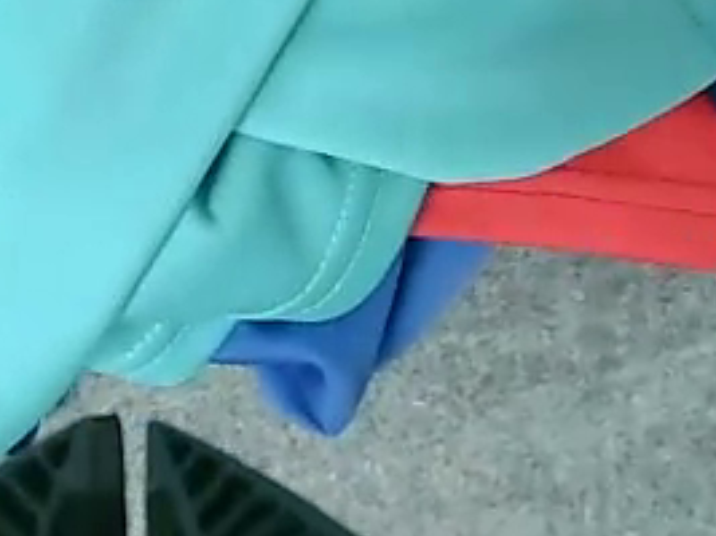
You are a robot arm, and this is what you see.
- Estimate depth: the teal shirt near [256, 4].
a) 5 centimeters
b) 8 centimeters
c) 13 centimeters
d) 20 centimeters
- d
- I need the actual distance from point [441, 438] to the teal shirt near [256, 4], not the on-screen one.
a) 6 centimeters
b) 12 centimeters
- b
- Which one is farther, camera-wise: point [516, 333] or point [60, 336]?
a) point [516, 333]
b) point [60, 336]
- a
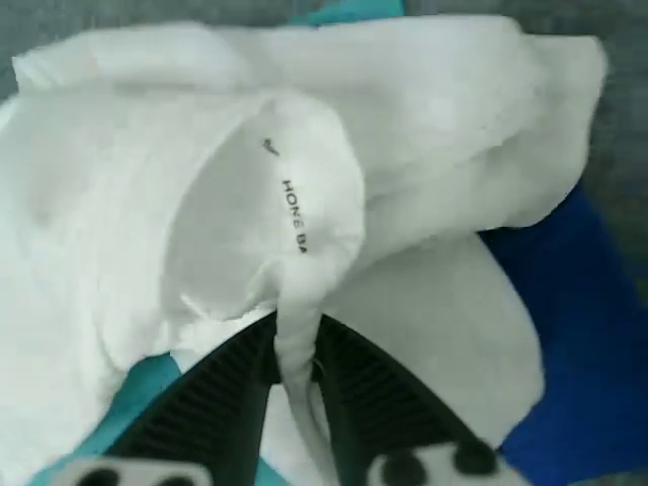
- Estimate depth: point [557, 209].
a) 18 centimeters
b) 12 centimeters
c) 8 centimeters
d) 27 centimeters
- a
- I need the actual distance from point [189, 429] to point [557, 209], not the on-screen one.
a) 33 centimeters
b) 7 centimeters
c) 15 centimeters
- c
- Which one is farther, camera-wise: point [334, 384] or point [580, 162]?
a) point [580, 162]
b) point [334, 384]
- a
